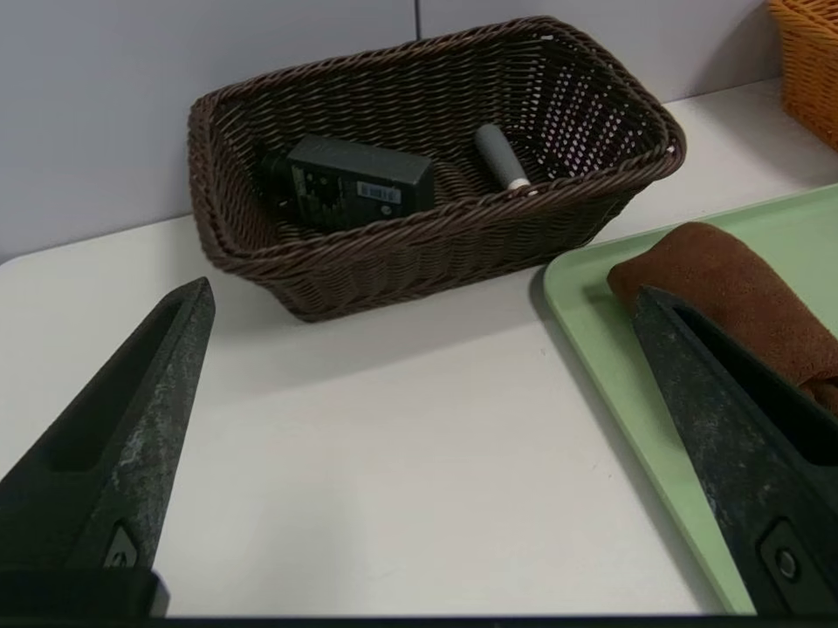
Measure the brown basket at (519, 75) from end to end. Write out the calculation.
Real size ≈ 29.3 cm
Edges: (196, 220), (664, 110)
Apparent size = √((664 - 196)² + (220 - 110)²) = 481 px
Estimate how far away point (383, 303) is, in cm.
39.8
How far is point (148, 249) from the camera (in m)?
0.473
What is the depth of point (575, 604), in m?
0.270
